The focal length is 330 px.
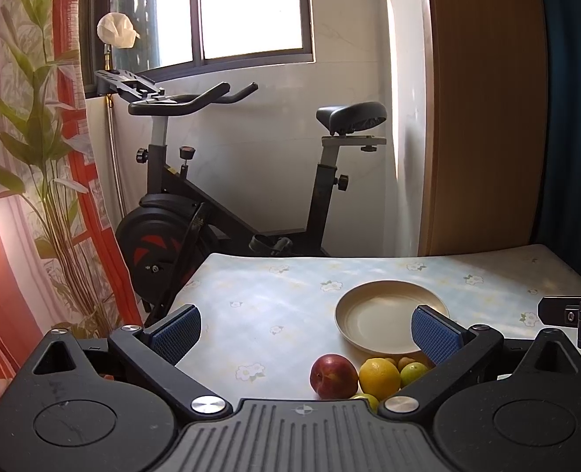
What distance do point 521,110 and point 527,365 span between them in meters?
0.752

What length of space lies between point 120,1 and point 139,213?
1.094 meters

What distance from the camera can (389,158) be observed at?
1.185 m

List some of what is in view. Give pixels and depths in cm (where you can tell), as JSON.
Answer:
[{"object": "green citrus", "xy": [414, 374]}, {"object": "cream plate", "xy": [387, 319], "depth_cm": 53.3}]

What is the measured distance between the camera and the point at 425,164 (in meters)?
0.702

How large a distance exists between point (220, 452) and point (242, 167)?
1324 millimetres

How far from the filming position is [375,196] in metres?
1.317

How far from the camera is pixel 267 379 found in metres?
0.448

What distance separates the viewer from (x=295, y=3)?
44.40 inches

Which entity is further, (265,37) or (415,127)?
(265,37)

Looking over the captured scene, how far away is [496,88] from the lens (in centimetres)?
55.6

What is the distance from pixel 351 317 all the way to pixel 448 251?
14.04 inches

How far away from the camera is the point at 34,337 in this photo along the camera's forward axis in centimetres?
54.0

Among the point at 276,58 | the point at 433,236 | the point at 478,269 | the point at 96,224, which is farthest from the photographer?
the point at 276,58

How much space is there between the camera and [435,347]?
11.0 cm

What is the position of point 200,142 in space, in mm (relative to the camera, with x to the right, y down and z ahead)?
(-378, -384, 1292)

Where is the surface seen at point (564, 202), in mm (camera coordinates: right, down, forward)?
(688, -82, 612)

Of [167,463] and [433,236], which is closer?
[167,463]
